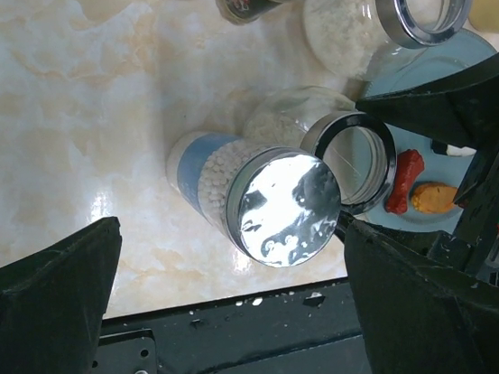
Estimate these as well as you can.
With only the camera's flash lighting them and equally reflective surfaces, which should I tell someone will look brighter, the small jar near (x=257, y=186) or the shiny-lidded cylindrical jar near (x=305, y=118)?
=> the small jar
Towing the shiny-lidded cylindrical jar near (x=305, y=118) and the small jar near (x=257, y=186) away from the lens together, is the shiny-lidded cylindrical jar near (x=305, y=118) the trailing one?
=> no
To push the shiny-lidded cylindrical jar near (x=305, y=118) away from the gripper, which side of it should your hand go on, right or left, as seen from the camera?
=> left
